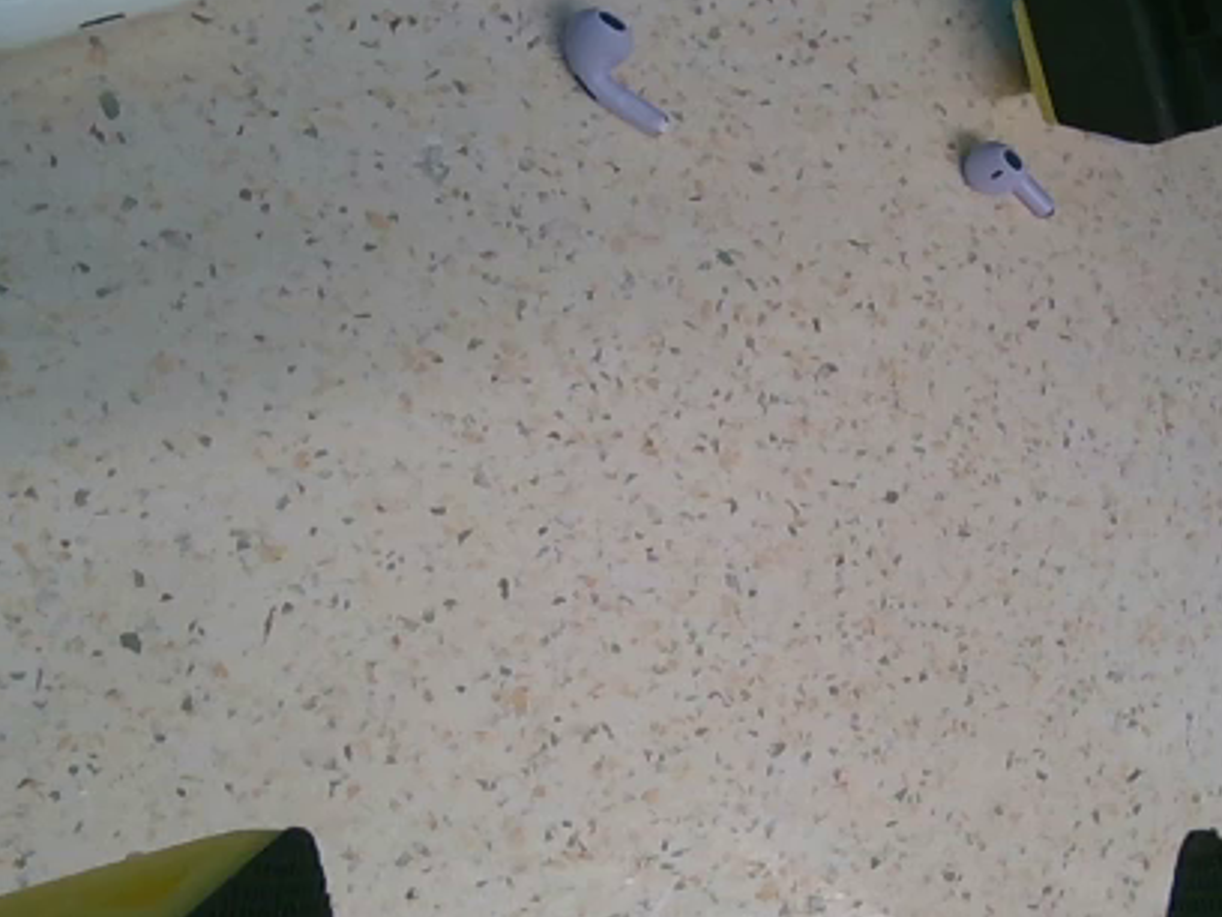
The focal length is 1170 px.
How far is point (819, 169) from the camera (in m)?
0.303
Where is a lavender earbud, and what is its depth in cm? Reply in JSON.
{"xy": [594, 34], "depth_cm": 26.5}
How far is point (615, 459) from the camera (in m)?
0.269
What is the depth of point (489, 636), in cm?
25.1
